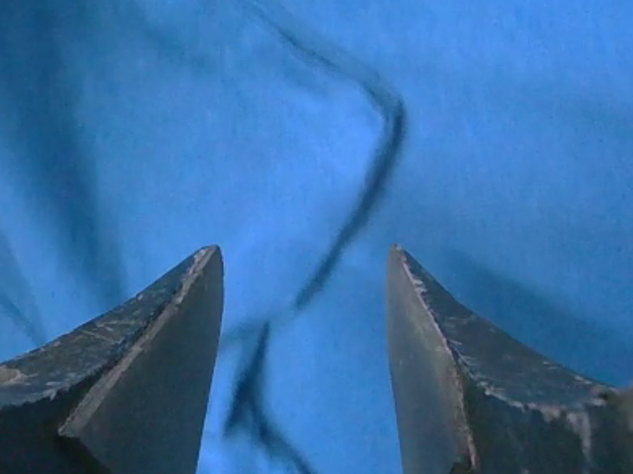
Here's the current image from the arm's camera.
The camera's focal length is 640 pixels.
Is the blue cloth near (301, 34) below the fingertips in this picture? no
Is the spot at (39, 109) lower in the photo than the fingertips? no
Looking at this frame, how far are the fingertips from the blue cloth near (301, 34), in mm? 74 mm
